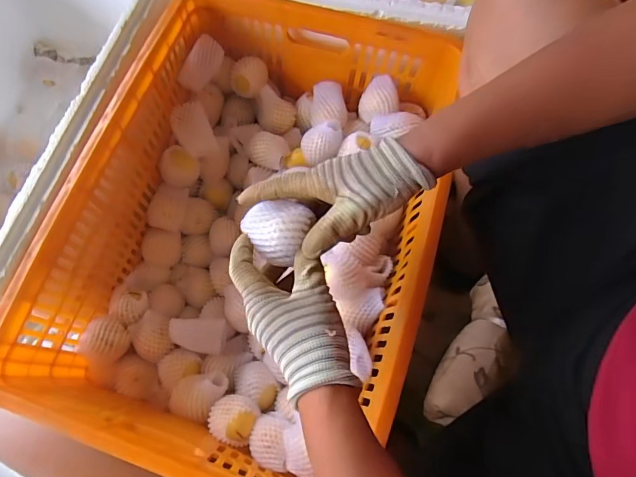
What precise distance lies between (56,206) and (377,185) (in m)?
0.363

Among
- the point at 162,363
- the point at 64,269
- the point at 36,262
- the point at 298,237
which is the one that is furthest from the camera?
the point at 162,363

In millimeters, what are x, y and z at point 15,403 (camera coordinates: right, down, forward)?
(-303, 165, 361)

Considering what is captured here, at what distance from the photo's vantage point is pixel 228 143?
0.622 metres

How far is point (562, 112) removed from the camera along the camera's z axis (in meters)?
0.348

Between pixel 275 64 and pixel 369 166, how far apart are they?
401mm

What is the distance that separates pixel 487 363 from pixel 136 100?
55.3 centimetres

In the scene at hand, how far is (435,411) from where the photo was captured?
1.618 ft

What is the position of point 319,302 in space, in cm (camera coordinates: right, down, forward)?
(-0.1, 5.0, 31.2)

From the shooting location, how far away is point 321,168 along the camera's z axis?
1.175 ft

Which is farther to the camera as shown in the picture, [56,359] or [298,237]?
[56,359]

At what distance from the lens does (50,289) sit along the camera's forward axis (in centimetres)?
44.3

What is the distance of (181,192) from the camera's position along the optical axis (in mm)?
612

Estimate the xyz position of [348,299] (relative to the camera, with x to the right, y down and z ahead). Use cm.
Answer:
(3.5, 7.5, 49.4)

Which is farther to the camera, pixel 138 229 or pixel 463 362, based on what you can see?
pixel 138 229

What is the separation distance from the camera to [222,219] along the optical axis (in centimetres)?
62.4

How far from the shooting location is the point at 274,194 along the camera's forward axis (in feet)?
1.217

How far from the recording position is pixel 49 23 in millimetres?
807

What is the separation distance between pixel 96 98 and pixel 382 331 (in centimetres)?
45.4

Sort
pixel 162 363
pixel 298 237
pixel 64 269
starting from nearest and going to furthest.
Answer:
pixel 298 237
pixel 64 269
pixel 162 363

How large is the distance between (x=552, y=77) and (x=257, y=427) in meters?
0.448

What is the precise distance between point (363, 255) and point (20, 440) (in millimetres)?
449

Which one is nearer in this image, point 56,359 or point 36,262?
point 36,262
